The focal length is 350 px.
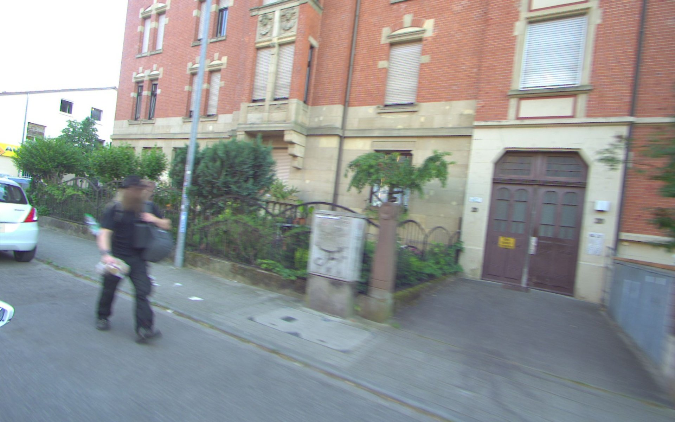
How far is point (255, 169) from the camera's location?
702cm

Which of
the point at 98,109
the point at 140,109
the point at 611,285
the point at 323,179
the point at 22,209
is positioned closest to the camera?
the point at 22,209

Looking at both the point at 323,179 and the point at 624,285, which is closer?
the point at 624,285

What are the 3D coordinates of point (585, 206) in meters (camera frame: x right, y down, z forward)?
(6.43, -0.35, 9.07)

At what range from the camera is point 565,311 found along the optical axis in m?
7.26

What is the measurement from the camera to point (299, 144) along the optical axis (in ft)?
42.0

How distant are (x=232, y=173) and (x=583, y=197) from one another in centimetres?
881

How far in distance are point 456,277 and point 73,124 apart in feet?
130

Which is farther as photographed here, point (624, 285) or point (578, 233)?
point (578, 233)

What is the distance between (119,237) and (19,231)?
13.6 ft

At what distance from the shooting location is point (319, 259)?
17.6 ft

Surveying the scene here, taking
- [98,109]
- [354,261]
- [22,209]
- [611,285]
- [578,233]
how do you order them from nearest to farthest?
[354,261] → [22,209] → [611,285] → [578,233] → [98,109]

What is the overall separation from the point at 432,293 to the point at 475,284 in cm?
234

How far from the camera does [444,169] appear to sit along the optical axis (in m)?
8.24

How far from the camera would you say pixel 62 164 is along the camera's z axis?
11154 mm

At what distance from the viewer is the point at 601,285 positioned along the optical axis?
8589mm

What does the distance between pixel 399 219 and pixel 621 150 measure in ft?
10.5

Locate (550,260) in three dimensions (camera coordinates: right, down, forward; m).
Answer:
(5.70, 1.04, 9.36)

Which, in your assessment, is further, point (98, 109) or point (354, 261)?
point (98, 109)

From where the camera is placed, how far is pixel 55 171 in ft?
36.6

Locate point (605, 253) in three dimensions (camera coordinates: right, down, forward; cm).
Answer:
(664, 79, 864)

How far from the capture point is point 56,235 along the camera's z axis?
9843mm

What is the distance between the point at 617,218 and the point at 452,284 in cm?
430
